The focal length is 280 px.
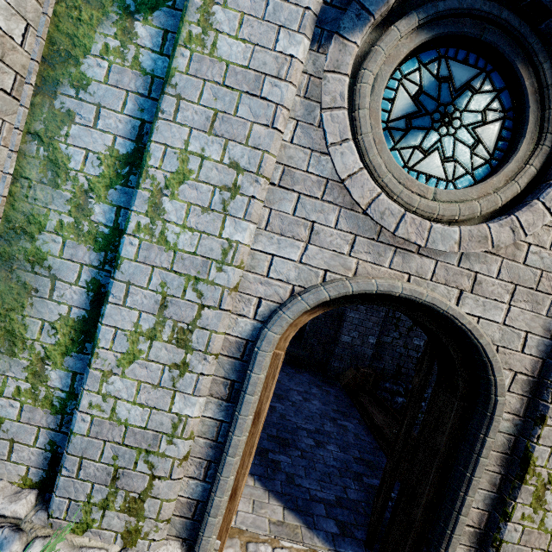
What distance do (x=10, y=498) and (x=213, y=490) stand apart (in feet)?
5.71

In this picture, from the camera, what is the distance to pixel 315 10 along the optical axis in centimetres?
214

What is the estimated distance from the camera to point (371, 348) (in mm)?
7906

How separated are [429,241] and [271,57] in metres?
1.93

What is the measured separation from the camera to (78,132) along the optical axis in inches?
90.6

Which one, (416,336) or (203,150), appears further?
(416,336)

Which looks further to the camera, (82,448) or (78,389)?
(78,389)

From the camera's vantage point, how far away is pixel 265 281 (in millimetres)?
2342

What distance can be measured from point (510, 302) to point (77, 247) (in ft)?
12.5

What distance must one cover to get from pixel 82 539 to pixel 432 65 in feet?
16.8

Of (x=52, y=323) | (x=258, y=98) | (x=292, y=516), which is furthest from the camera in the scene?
(x=292, y=516)

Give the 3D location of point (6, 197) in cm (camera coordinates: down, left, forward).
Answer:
(-65, 225, 231)

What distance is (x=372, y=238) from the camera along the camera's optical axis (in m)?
2.36

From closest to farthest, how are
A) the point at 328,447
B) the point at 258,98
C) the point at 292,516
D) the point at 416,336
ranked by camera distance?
the point at 258,98 < the point at 292,516 < the point at 328,447 < the point at 416,336

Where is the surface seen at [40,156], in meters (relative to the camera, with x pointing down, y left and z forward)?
(-1.00, 1.96, 2.30)

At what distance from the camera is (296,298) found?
2.26 m

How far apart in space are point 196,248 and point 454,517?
322 centimetres

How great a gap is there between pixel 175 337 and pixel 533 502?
3.45 metres

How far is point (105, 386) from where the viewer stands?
223 centimetres

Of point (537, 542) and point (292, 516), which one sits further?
point (292, 516)

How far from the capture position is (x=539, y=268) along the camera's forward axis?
95.8 inches

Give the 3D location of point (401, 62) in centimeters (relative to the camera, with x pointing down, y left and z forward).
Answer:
(-195, -114, 252)

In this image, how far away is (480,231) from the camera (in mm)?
2350
